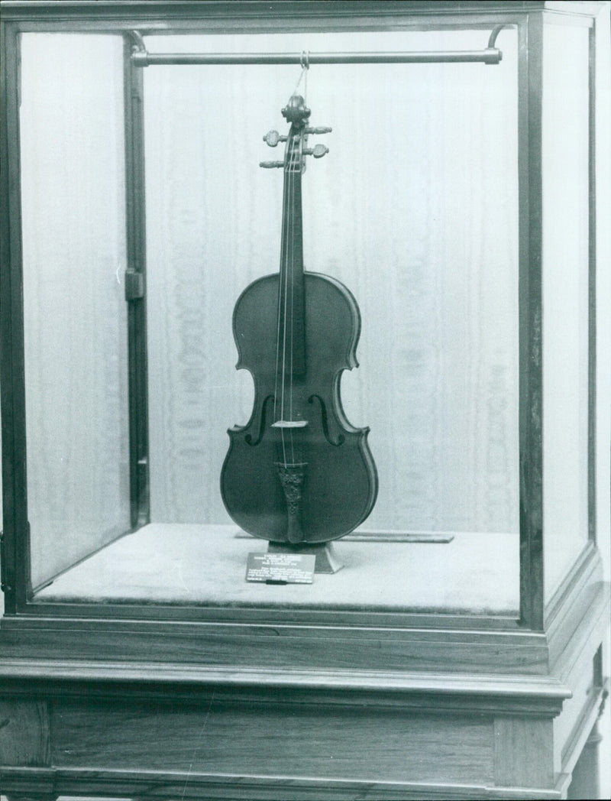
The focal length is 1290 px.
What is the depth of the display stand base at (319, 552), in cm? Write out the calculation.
Edges: (268, 552), (334, 553)
Physical size ≈ 10.2 cm
Size in the image = √((334 - 268)² + (553 - 552)²) = 66 px
Distance = focal length × physical size / size in the image = 1290 × 10.2 / 66 = 199.4 cm
